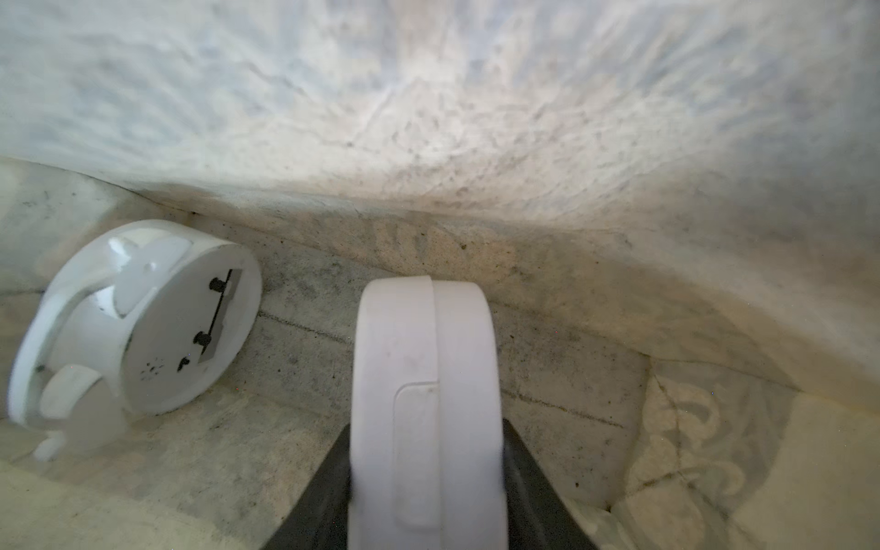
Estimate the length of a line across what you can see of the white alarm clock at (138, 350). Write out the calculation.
True span ≈ 8.4 cm
Edge pixels: (86, 245), (168, 410)
Span in pixels = √((168 − 86)² + (410 − 245)²) = 184 px
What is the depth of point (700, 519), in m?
0.134
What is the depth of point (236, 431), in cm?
16.6
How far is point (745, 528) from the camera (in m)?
0.116
